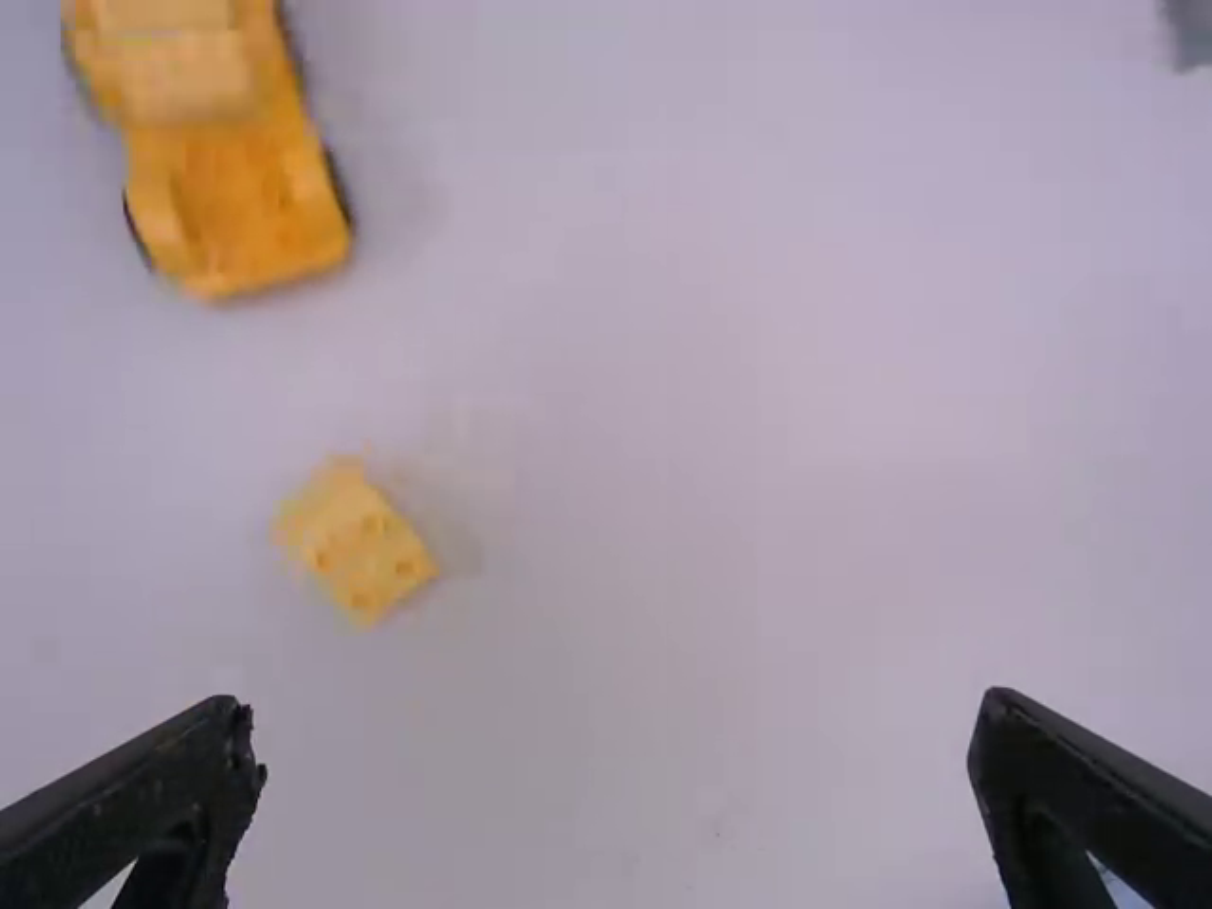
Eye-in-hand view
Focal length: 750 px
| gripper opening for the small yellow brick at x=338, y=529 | 0.030 metres |
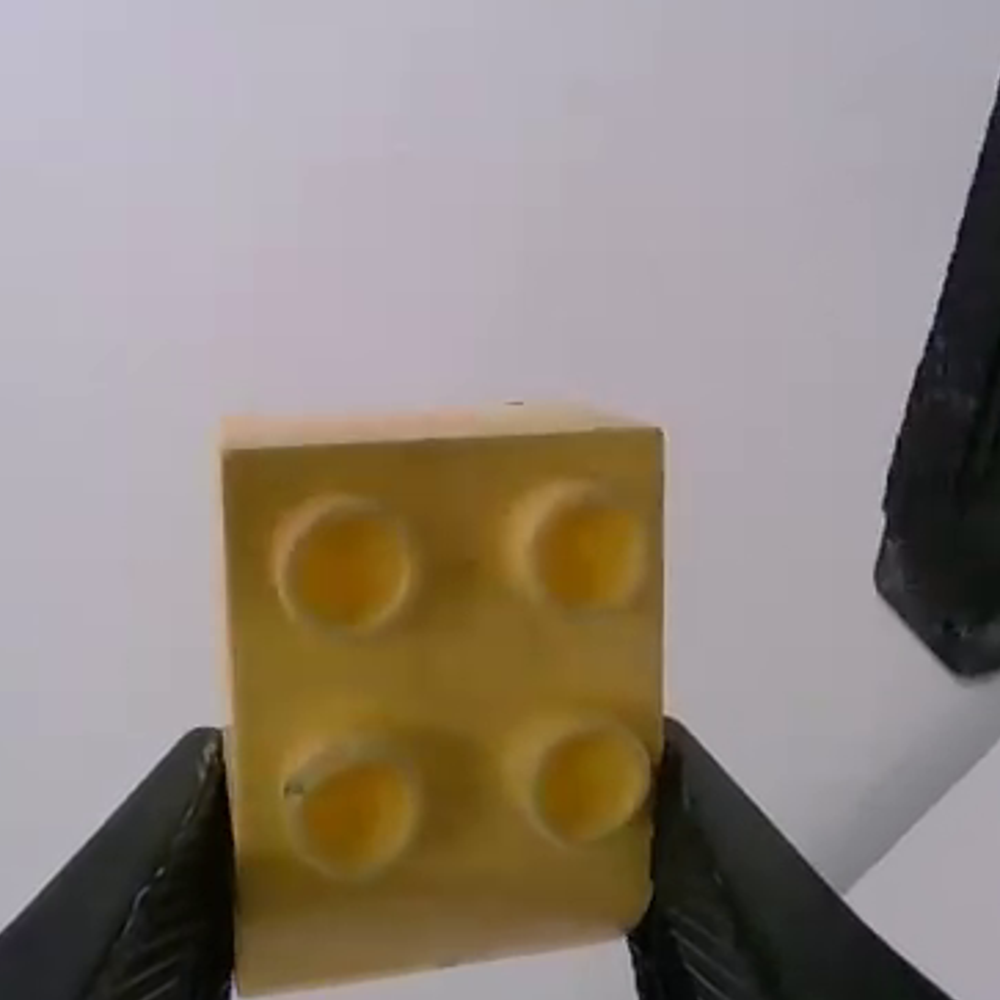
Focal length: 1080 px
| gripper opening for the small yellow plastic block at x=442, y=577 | 0.030 metres |
